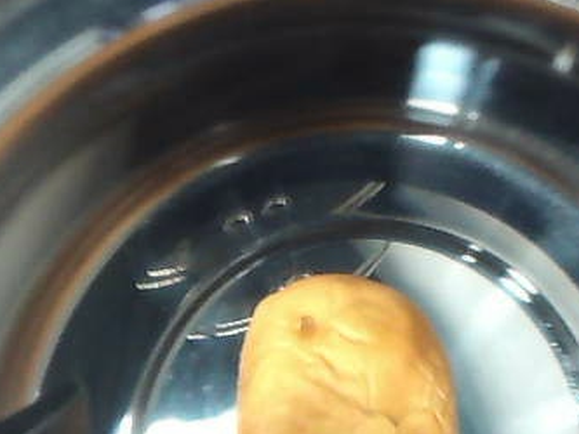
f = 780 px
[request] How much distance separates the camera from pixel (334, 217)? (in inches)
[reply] 8.7 inches.
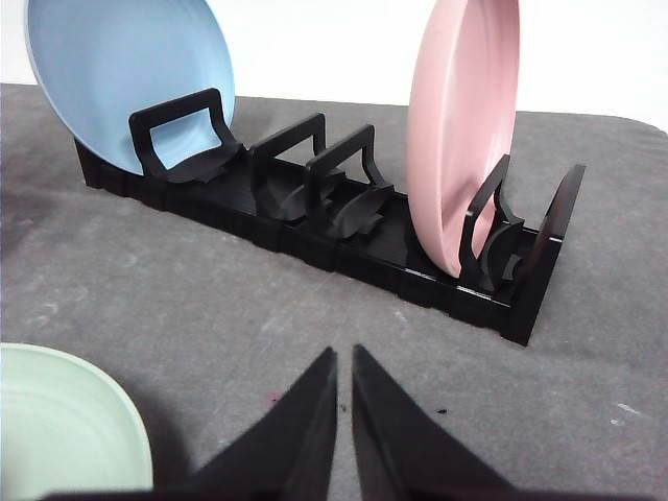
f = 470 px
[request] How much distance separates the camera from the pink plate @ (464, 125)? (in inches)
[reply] 13.8 inches.
